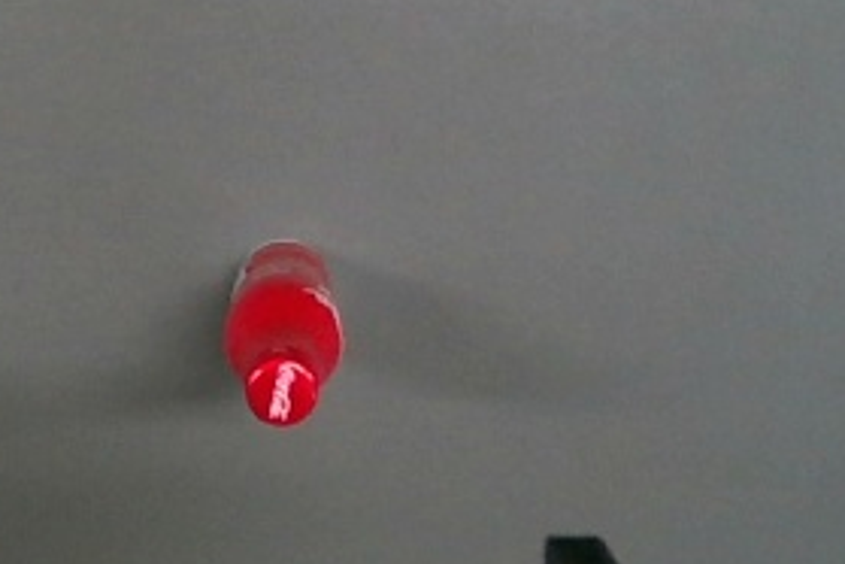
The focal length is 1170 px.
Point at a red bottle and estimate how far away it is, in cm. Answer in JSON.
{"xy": [283, 329], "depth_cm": 47.4}
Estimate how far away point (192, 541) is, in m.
0.64
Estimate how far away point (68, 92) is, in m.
0.61
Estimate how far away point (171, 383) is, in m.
0.63
